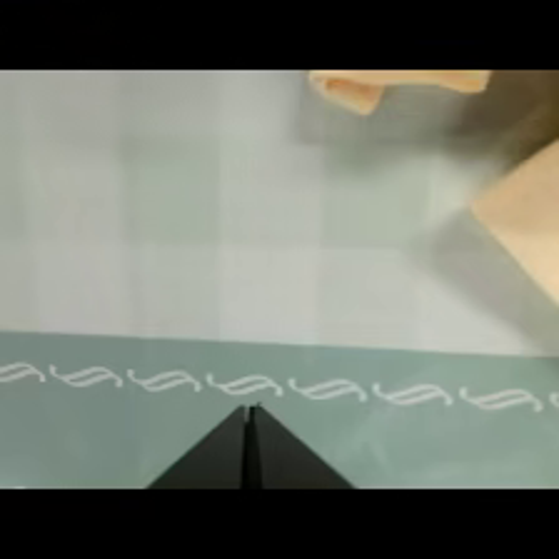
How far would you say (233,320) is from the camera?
24.8cm

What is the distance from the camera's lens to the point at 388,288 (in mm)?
235

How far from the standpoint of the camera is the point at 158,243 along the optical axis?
240 millimetres

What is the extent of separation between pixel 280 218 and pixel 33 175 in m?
0.103

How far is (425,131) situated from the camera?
21.5 centimetres

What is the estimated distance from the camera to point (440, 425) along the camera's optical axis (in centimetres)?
25.2

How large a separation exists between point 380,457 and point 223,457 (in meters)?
0.133

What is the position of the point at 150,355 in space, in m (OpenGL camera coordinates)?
(-0.041, -0.020, -0.257)

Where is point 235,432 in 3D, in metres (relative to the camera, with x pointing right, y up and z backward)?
(-0.002, -0.036, -0.168)

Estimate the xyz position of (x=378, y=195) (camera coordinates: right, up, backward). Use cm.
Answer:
(5.3, 4.5, -22.4)

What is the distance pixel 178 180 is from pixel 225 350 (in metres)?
0.075

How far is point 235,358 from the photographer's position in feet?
0.829

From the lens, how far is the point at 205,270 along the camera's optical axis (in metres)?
0.242

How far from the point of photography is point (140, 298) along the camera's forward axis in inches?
9.80

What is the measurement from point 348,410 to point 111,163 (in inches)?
5.75

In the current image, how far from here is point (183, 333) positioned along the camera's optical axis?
9.90 inches

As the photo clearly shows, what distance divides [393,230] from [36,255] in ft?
0.495

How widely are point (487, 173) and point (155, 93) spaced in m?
0.130
